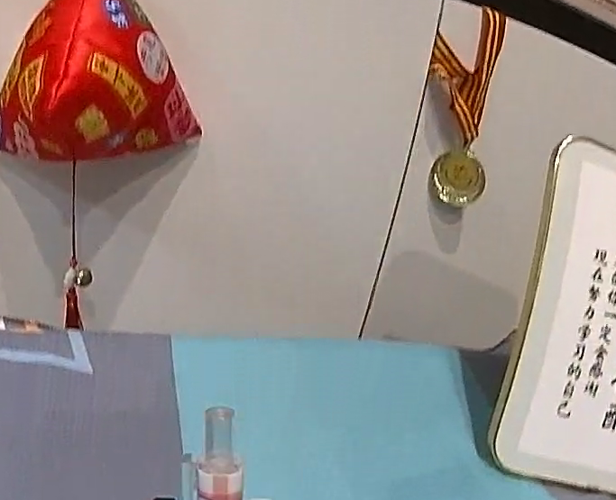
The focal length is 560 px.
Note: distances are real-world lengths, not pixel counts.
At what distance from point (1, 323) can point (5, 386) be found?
0.084 metres

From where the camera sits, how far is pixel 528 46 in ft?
1.878

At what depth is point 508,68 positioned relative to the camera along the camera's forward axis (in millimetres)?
579

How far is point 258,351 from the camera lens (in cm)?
41.5

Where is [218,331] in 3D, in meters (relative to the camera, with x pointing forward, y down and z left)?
(0.656, 0.097, 0.107)

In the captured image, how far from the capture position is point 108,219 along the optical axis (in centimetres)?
56.8

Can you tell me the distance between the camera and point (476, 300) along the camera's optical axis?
71.1cm

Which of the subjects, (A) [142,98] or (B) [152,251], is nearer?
(A) [142,98]

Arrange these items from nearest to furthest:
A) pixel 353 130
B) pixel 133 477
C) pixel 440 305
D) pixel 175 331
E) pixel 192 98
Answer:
pixel 133 477
pixel 192 98
pixel 353 130
pixel 175 331
pixel 440 305

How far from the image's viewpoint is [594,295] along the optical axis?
0.349 metres

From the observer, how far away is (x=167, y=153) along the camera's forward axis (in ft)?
1.809

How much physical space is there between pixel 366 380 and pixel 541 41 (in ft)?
1.469

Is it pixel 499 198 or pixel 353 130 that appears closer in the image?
pixel 353 130

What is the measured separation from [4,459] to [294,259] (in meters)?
0.416

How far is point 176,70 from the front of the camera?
1.685ft

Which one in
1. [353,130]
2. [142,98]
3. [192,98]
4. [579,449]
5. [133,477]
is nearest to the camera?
[133,477]

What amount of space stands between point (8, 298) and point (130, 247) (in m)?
0.164

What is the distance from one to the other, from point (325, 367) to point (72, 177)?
330 mm

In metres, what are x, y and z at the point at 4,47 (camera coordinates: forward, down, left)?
(0.462, -0.217, 0.281)

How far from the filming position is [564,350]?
1.144 ft

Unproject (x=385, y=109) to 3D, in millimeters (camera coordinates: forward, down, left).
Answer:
(576, -152, -84)

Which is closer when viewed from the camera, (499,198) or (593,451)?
(593,451)

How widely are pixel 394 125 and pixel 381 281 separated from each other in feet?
0.633
